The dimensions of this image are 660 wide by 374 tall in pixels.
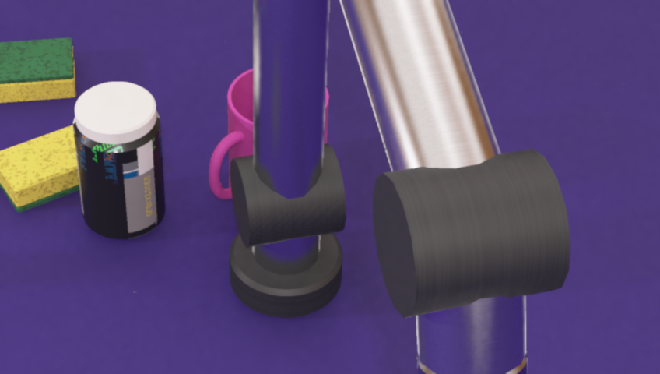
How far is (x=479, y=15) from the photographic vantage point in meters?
1.595

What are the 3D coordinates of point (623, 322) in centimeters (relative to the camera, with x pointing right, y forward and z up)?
(25.2, 128.2, -11.6)

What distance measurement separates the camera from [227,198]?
1.338m

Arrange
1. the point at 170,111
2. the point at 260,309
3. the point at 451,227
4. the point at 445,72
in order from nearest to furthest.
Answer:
the point at 451,227 → the point at 445,72 → the point at 260,309 → the point at 170,111

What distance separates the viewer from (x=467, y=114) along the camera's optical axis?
0.770 meters

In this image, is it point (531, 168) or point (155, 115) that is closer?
point (531, 168)

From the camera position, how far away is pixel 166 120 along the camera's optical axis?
4.771ft

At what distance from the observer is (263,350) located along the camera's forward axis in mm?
1246

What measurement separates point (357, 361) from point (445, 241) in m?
0.530

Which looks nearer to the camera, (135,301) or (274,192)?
(274,192)

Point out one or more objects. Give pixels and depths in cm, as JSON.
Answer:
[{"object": "jar", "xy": [119, 160], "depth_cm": 126.2}]

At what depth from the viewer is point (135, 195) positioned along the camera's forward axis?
1.295 metres

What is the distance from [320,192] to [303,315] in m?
0.127

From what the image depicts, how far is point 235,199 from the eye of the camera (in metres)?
1.248

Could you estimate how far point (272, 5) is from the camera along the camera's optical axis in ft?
3.518

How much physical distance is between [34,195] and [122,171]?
0.401 ft

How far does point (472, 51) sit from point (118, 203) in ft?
1.459

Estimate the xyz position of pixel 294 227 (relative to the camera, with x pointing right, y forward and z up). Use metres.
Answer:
(-0.029, 1.212, -0.033)
